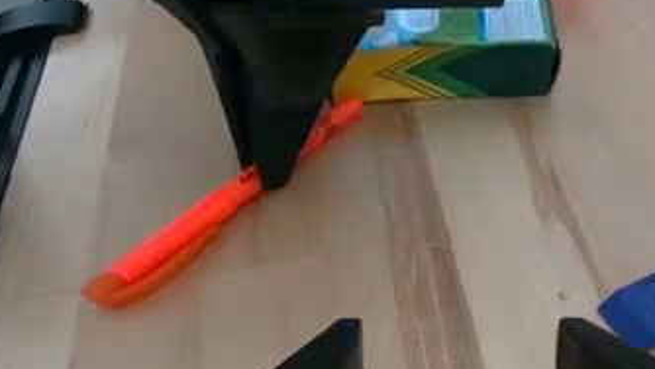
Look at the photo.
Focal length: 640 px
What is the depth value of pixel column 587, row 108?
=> 264 mm
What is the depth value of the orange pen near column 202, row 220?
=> 249 mm
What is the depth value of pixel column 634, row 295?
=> 195 mm
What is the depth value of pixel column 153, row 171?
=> 286 mm
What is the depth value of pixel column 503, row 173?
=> 249 mm
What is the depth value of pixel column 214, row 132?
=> 296 mm
